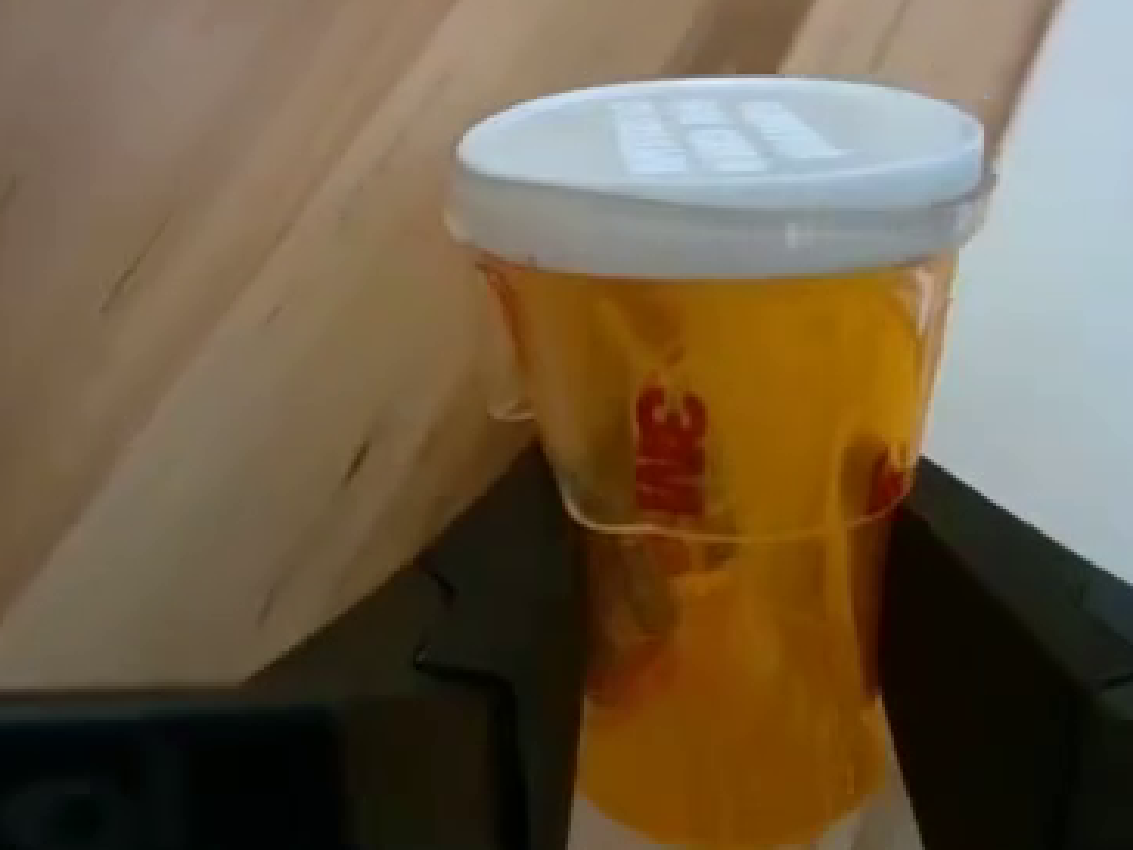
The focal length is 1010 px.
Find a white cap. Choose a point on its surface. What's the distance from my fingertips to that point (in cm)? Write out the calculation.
Where the fingertips would meet: at (737, 494), depth ~ 11.0 cm
White cap: at (681, 175), depth ~ 7.3 cm
Ahead = object depth - fingertip depth = 7.3 - 11.0 = -3.7 cm
Right of the fingertips ~ -0.7 cm
Down from the fingertips ~ -3.0 cm
Total distance = sqrt(ahead**2 + right**2 + down**2) = sqrt((-3.7)**2 + (-0.7)**2 + (-3.0)**2) = 4.8 cm
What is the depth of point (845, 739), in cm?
9.0
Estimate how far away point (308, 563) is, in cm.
10.1
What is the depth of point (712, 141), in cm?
8.2
